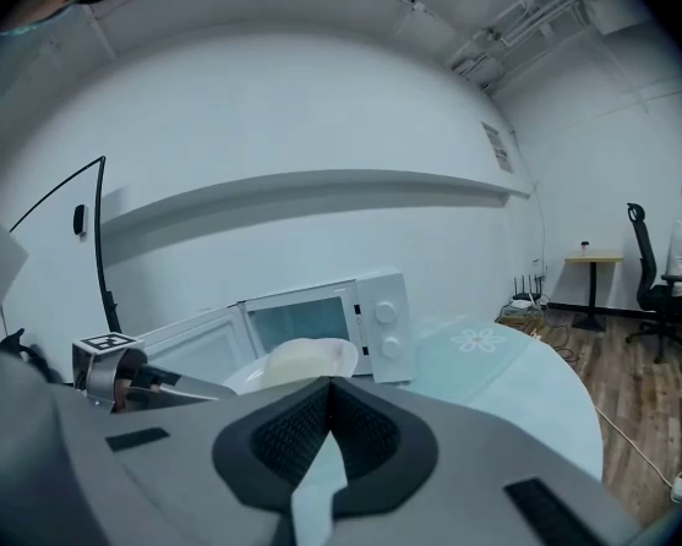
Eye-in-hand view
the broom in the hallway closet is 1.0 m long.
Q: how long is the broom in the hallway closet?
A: 1.0 m
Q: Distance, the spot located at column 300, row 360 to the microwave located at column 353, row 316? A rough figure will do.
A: 25 cm
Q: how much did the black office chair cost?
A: can't tell from the photo
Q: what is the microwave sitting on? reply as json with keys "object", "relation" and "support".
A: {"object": "microwave", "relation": "on", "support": "table"}
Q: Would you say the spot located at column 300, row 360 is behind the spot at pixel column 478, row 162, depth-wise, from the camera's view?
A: no
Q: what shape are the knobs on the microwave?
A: they're round.
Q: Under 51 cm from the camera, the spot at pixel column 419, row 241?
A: no
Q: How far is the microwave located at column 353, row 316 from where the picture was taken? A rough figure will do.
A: 42 cm
